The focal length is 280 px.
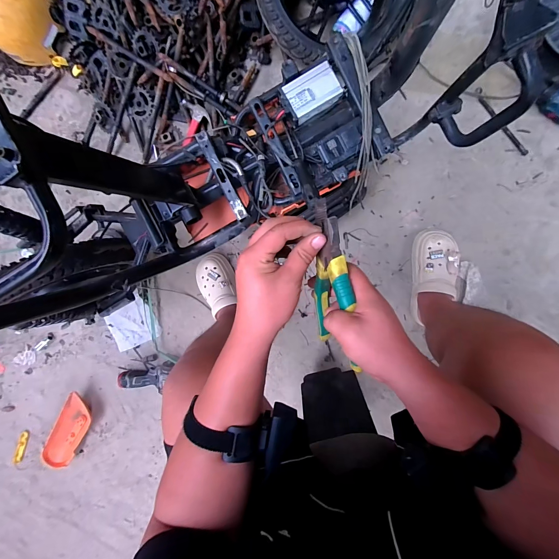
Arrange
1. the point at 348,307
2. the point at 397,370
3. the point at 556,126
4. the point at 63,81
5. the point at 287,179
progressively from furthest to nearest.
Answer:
the point at 63,81 > the point at 556,126 > the point at 287,179 > the point at 348,307 > the point at 397,370

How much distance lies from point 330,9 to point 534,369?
35.61 inches

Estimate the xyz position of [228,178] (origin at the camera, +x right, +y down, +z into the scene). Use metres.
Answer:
(-0.104, -0.206, 0.571)

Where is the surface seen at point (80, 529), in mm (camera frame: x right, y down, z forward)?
(-773, 973, 1091)

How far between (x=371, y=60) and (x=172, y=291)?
31.70 inches

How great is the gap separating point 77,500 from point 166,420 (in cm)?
115.4

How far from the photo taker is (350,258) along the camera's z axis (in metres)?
0.86

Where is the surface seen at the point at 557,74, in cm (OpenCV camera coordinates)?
(71.0, -52.4, 71.7)

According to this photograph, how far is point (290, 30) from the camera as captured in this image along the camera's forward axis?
2.236 feet

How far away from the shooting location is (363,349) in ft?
0.88

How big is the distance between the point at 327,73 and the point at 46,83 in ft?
3.31

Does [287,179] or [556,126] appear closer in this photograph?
[287,179]

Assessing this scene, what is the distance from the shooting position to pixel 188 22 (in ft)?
2.39

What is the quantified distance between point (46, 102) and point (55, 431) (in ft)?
3.75

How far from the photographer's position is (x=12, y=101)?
95.6 centimetres

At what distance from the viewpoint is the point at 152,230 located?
0.60 m

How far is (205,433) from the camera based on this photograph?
0.30 meters

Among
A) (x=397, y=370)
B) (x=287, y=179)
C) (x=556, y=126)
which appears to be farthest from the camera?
(x=556, y=126)

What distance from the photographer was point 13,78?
3.161 ft

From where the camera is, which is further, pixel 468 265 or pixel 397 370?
pixel 468 265

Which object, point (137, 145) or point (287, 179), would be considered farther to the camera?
point (137, 145)

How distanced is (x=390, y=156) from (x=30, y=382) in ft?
4.78

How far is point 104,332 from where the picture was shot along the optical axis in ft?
3.24
